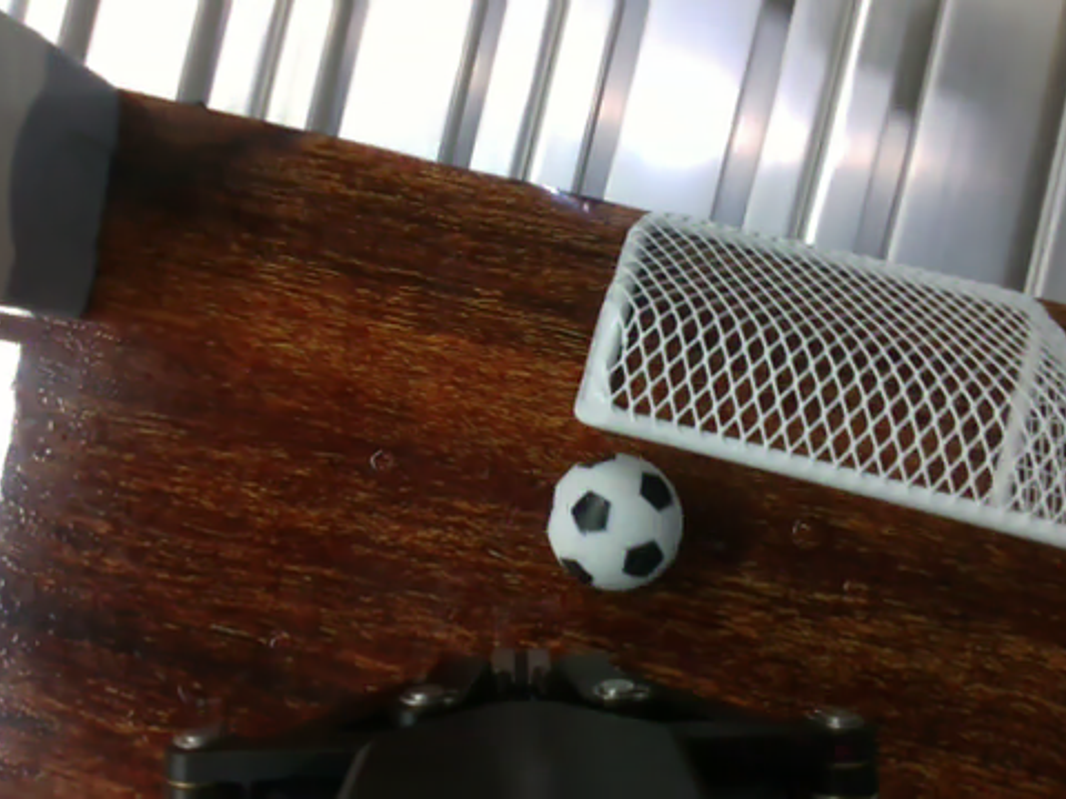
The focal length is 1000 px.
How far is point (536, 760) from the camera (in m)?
0.101
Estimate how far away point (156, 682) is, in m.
0.291
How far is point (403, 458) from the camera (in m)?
0.287
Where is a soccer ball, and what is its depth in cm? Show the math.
Position in the image: (614, 522)
Edge pixels: (549, 522), (680, 522)
Apparent span = 680 - 549 = 131 px
True span ≈ 3.3 cm
Distance from the camera = focal length · true span / apparent span = 1000 · 3.3 / 131 = 25.2 cm
